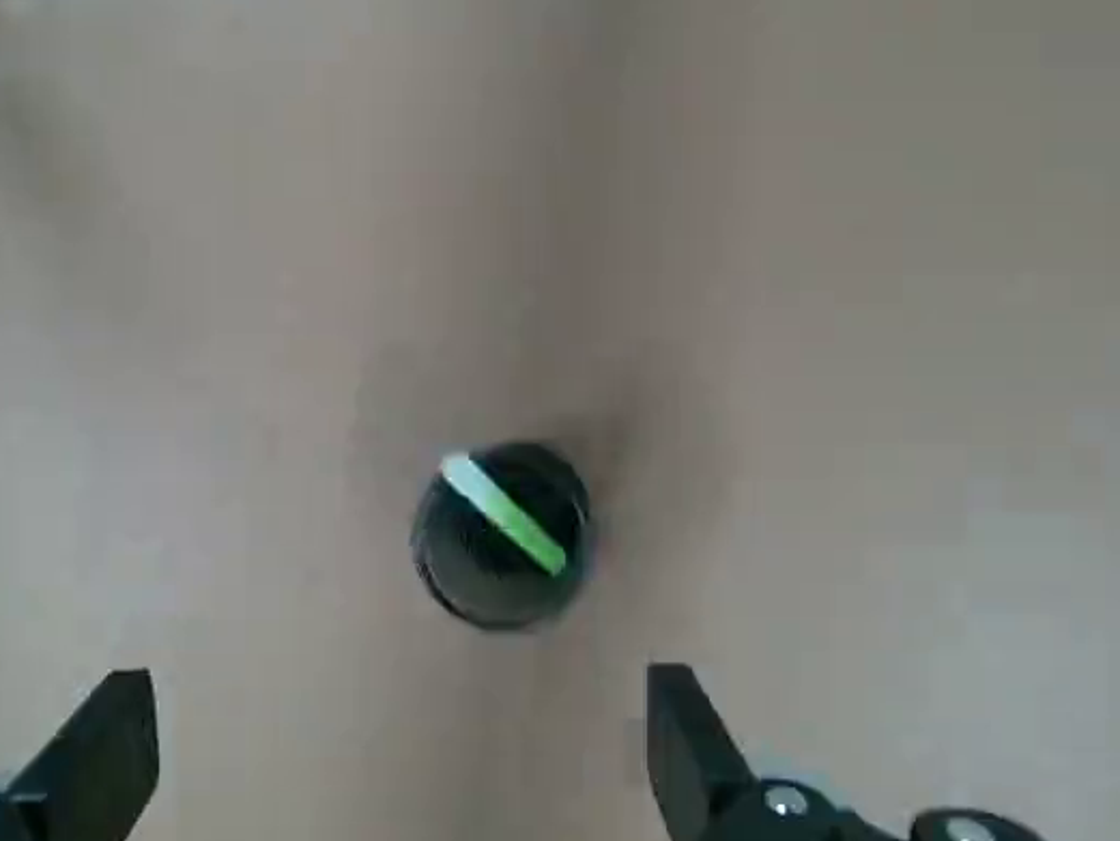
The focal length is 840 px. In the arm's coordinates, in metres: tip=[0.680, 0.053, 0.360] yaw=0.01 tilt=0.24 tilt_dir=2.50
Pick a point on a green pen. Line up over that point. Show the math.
Green pen: at (506, 512)
Spot straight below the gripper: (549, 489)
Offset right in the picture ≈ -0.018 m
Offset up in the picture ≈ -0.008 m
Picture right, in the arm's axes = (cos(yaw), sin(yaw)) = (cos(0.01), sin(0.01)) = (1.000, 0.010)
Picture up, in the arm's axes = (-sin(yaw), cos(yaw)) = (-0.010, 1.000)
Move = offset right × picture right + offset up × picture up = -0.018 × (1.000, 0.010) + (-0.008) × (-0.010, 1.000) = (-0.018, -0.008) m
New position = tip + move = (0.680, 0.053) + (-0.018, -0.008) = (0.662, 0.045) m
Distance to move = √((-0.018)² + (-0.008)²) = 0.01970 m
Lined up to begin with (within 0.02 m)? 0.01970 < 0.02, so yes
